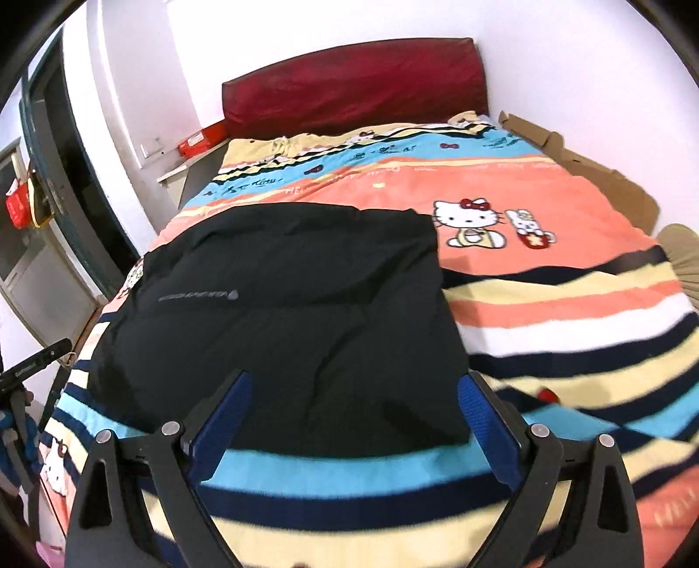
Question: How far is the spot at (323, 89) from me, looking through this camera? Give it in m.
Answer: Roughly 1.060 m.

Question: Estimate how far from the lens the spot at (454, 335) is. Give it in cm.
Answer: Maybe 23.4 cm.

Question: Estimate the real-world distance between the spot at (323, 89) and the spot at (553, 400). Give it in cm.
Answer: Just about 149.2 cm.

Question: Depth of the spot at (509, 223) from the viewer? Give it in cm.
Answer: Its depth is about 46.5 cm.

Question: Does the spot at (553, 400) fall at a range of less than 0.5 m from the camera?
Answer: yes

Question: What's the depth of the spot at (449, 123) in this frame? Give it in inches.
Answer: Approximately 41.6 in.

